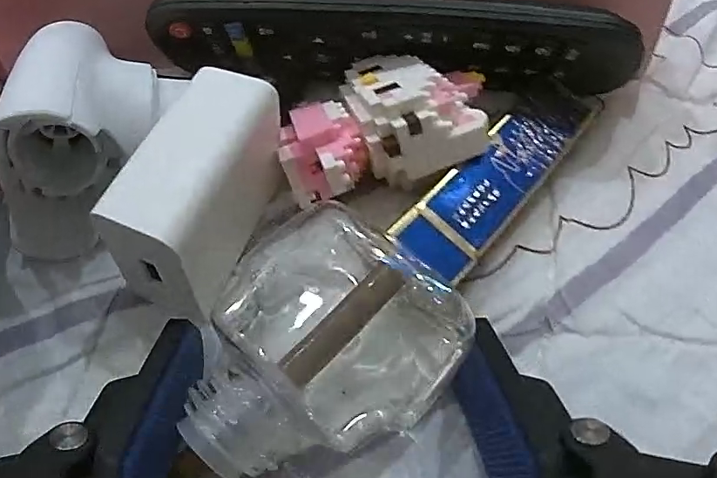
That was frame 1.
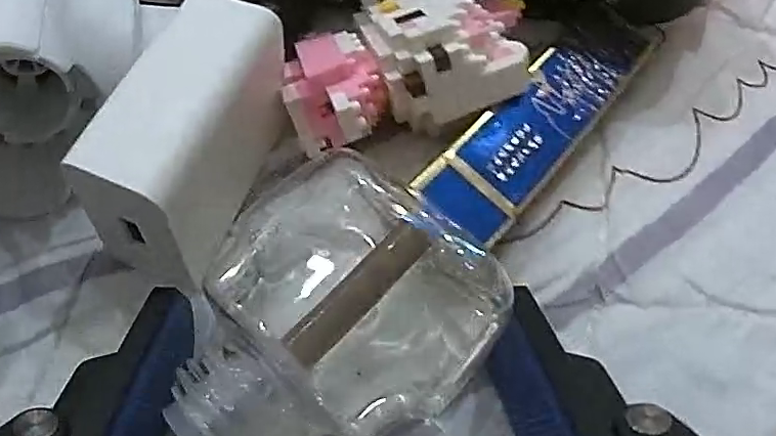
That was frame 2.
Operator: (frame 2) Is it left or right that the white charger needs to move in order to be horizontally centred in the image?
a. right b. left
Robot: a. right
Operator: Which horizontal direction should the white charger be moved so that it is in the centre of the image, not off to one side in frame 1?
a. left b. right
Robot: b. right
